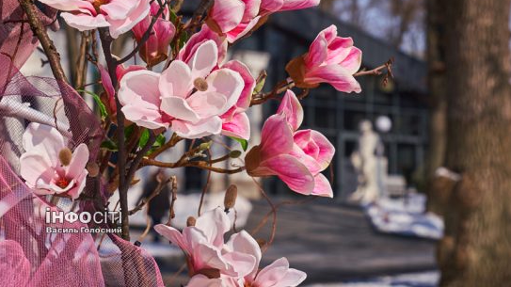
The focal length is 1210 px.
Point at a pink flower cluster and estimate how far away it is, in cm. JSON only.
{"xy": [191, 92], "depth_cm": 126.3}
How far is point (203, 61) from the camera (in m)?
1.265
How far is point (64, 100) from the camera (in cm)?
132.7
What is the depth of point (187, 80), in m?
1.249
